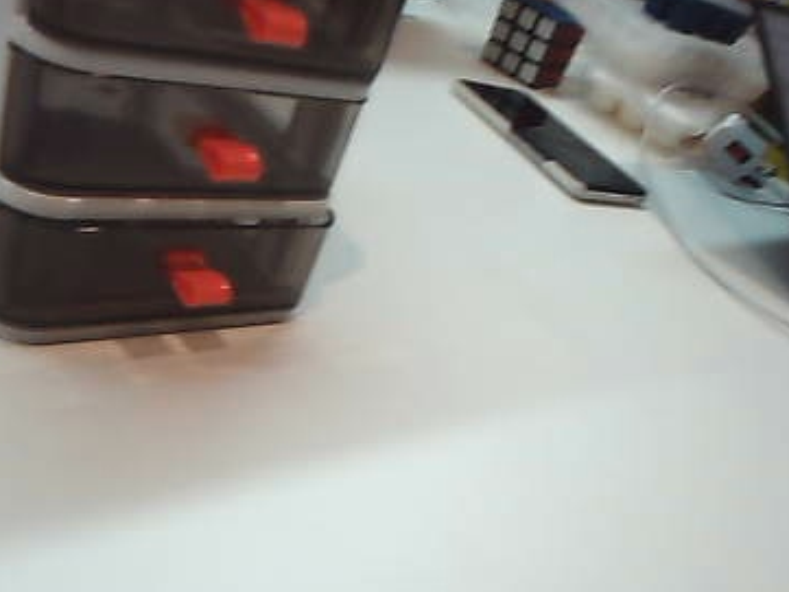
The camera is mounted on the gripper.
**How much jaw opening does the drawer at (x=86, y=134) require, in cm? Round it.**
4 cm.

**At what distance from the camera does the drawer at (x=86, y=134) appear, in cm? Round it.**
31 cm.

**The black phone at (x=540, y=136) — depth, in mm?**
735 mm.

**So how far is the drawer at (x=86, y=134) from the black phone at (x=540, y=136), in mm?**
476 mm.

